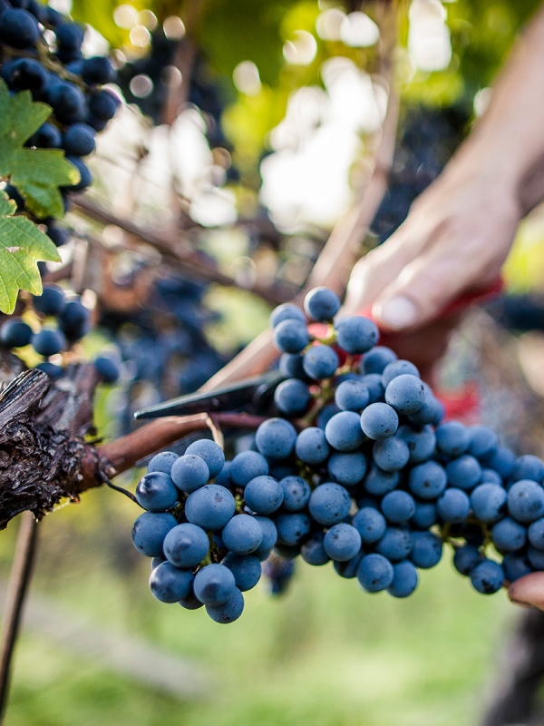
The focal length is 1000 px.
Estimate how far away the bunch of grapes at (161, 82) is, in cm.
55.4
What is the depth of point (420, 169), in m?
0.84
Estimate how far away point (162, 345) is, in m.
0.53
